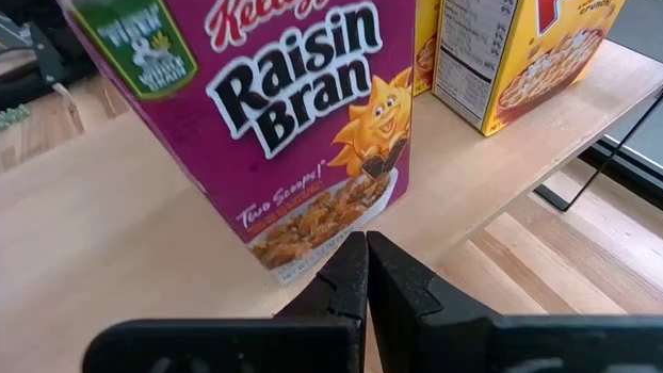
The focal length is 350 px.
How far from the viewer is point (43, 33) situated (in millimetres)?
497

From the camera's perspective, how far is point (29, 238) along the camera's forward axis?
180mm

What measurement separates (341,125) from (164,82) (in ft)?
0.166

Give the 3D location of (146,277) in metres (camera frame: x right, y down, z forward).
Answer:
(-0.085, 0.042, 0.159)

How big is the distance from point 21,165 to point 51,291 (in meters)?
0.100

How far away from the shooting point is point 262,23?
0.228ft

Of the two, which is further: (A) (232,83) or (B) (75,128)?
(B) (75,128)

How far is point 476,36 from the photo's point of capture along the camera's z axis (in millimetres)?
141

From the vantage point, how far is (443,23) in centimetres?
15.6

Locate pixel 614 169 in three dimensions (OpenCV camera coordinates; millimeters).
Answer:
(259, -15, 311)

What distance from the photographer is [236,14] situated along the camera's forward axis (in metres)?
0.066

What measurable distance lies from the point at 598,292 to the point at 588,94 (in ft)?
0.548

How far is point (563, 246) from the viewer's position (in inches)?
11.23

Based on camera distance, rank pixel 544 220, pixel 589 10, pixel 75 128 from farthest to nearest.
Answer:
1. pixel 75 128
2. pixel 544 220
3. pixel 589 10

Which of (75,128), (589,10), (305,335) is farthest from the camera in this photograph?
(75,128)

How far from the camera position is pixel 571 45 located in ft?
0.515

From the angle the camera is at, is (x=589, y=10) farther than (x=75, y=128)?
No

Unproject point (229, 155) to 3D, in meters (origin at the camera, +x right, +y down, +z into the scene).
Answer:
(-0.025, -0.008, 0.085)

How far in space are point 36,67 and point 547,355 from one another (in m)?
0.705

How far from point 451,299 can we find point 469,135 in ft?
0.434

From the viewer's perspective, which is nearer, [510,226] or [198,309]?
[198,309]

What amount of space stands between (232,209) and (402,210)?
3.41 inches

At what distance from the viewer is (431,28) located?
0.164 meters
